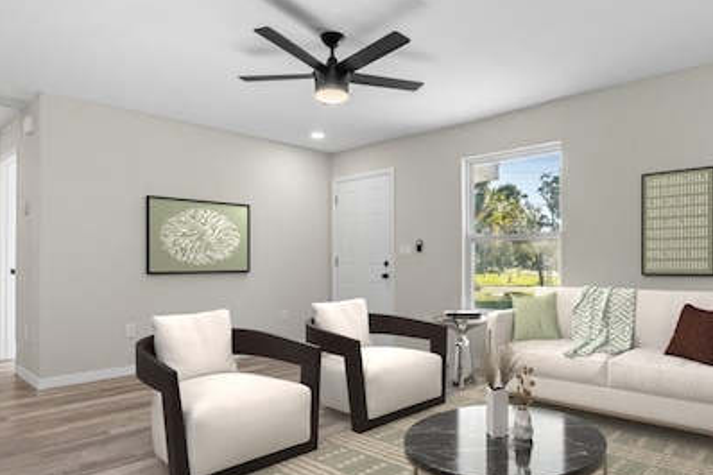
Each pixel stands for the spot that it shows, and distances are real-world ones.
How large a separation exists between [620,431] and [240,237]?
415 cm

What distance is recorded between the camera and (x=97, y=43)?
360cm

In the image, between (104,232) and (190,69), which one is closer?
(190,69)

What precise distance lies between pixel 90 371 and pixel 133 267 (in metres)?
1.02

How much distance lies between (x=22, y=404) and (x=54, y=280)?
1.06 metres

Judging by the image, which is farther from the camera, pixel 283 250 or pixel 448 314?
pixel 283 250

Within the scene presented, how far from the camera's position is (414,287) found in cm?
573

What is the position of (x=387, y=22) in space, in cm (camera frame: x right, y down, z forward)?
(19, -126, 322)

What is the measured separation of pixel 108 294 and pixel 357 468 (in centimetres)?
323

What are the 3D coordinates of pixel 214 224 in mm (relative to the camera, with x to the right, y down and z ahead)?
(-1507, -114, 5646)

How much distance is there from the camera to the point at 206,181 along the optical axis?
5632 millimetres

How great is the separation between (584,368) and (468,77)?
7.57ft

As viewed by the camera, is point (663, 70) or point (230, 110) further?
point (230, 110)

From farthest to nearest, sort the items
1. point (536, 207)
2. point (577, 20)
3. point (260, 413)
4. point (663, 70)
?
point (536, 207) > point (663, 70) > point (577, 20) > point (260, 413)

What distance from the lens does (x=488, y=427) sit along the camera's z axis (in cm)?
216

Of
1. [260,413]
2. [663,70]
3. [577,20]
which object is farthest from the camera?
[663,70]

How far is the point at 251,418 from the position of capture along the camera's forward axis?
2615 mm

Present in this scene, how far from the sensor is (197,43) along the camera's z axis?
3570 millimetres

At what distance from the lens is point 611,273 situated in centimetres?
424

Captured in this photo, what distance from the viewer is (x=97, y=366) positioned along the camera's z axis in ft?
15.6

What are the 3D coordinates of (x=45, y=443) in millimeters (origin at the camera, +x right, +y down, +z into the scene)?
(-1870, 1249, 3126)

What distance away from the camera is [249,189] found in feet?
19.7

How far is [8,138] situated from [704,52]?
6210mm
